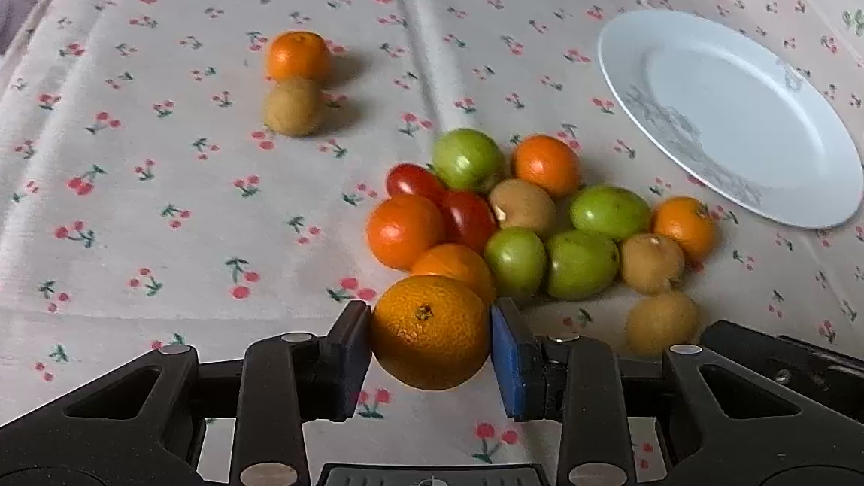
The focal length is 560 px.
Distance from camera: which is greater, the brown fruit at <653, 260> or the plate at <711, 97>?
the plate
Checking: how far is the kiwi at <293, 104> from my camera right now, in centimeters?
approximately 24.4 centimeters
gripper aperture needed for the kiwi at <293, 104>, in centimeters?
approximately 2.7 centimeters
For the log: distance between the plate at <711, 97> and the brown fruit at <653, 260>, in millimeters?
approximately 179 millimeters
